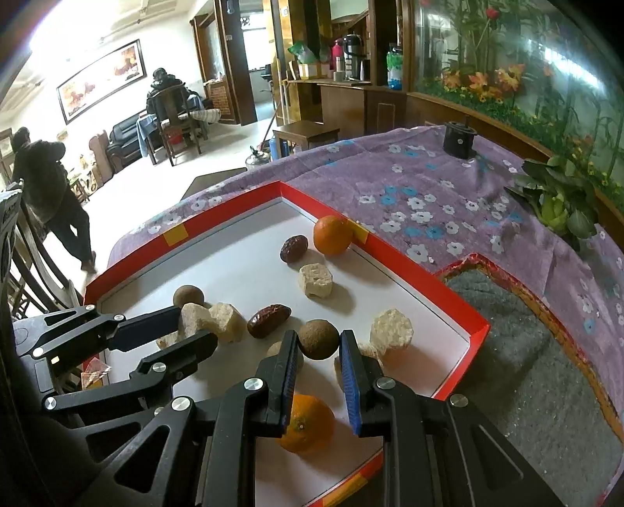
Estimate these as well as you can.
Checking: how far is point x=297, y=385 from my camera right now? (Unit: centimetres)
about 13.8 centimetres
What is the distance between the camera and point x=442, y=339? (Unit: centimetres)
about 15.2 centimetres
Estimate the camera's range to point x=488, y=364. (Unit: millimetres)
about 137 millimetres
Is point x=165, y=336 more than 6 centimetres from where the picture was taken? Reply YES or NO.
YES
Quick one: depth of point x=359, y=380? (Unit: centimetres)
about 7.9 centimetres
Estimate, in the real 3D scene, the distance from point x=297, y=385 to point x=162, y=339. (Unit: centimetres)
about 9.9 centimetres
